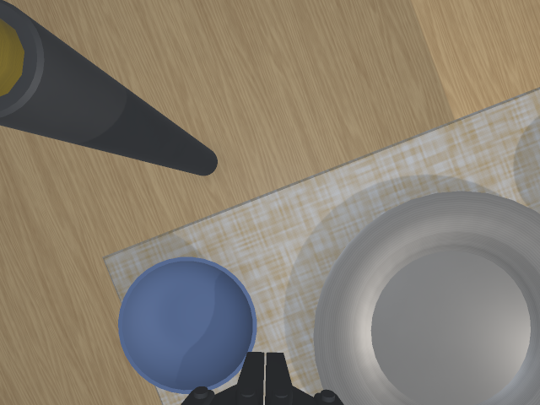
Operator: How far left/right must the TCP travel to sit in line with pixel (526, 254)? [inches]
Robot: Should be 7.9 inches right.
Operator: Which way and how far, horizontally and vertically, to line the fingers up with pixel (498, 267)? [inches]
Robot: Move the gripper 7.2 inches right and 1.0 inches up.
Operator: Should the hand be moved left or right to match up with the bowl near (186, 325)?
Robot: Left!
